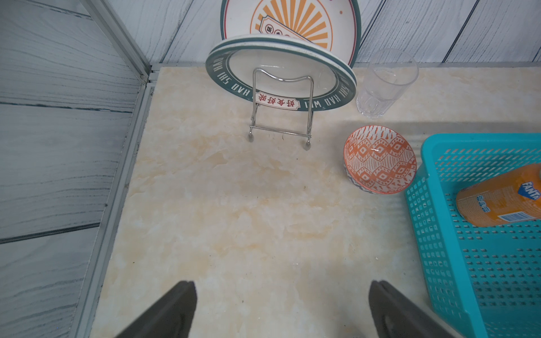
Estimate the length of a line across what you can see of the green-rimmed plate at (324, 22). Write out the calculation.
Actual span ≈ 19.3 cm
Edge pixels: (221, 32), (360, 32)
Span in the image = 360 − 221 = 139 px
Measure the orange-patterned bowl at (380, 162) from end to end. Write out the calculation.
Actual span ≈ 10.8 cm
Edge pixels: (380, 126), (380, 193)
Span in the image = 193 − 126 = 67 px
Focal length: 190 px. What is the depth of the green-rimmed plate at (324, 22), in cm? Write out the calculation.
Depth = focal length × actual span ÷ span in the image = 190 × 19.3 ÷ 139 = 26.4 cm
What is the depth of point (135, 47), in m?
0.423
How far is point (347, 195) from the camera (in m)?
0.337
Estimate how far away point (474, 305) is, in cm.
19.1
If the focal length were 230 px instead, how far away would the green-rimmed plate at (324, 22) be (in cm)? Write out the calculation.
Depth = focal length × actual span ÷ span in the image = 230 × 19.3 ÷ 139 = 31.9 cm
